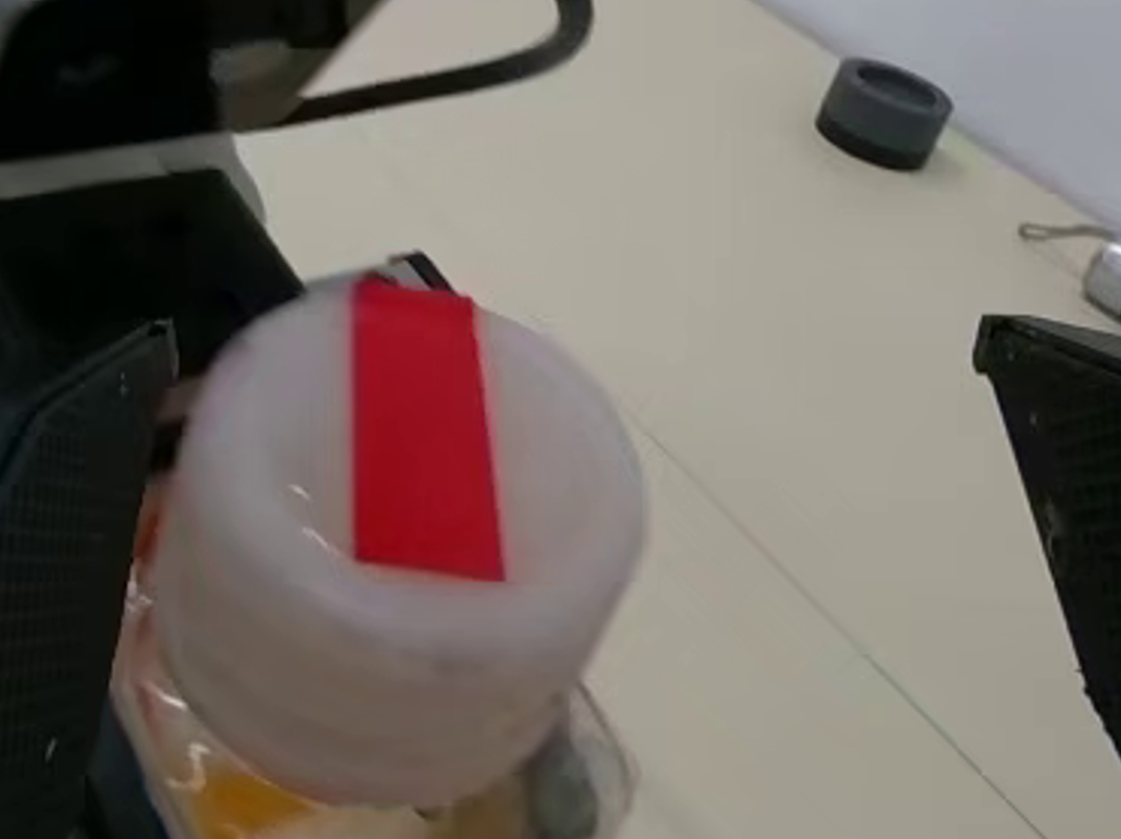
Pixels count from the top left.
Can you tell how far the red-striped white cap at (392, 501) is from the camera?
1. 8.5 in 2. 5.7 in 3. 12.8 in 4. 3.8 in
4
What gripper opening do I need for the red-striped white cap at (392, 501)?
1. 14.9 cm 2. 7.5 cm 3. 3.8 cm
3
